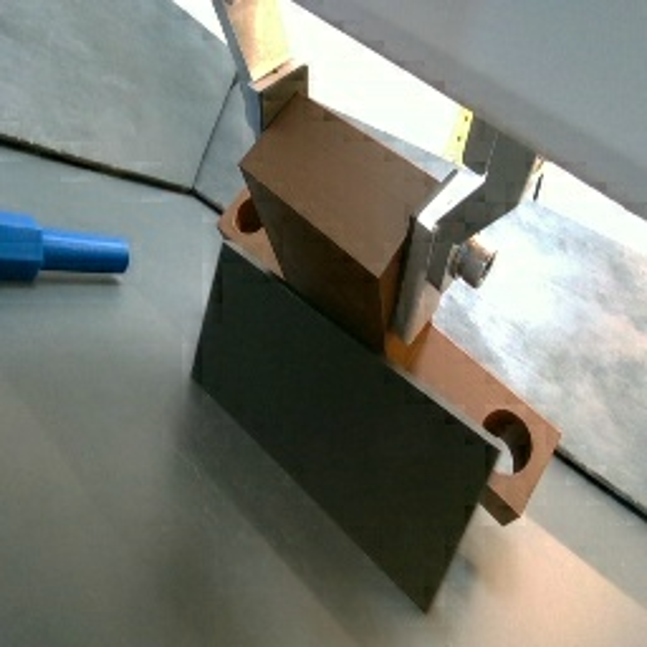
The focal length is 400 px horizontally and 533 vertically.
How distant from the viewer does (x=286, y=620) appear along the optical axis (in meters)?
0.104

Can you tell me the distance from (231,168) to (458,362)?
1.360ft

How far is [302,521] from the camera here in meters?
0.136

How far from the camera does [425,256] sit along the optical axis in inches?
4.02

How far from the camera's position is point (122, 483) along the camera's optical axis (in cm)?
11.5

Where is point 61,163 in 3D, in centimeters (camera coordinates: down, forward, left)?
(-11.3, 36.1, 23.4)

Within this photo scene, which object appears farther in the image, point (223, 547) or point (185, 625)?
point (223, 547)

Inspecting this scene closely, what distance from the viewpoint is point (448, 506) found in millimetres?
123

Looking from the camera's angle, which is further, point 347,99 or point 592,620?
point 347,99

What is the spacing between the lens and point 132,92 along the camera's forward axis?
0.433 m

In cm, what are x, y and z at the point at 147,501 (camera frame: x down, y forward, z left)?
(3.8, 11.4, 4.9)

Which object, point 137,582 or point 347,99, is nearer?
point 137,582

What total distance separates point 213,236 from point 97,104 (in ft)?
0.514

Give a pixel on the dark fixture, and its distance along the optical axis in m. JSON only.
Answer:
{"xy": [329, 468], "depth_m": 0.144}

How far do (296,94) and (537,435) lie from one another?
131 mm

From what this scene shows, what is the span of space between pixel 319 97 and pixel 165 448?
1.790ft

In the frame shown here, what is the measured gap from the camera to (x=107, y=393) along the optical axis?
0.471 ft

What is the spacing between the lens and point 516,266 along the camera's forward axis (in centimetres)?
38.7
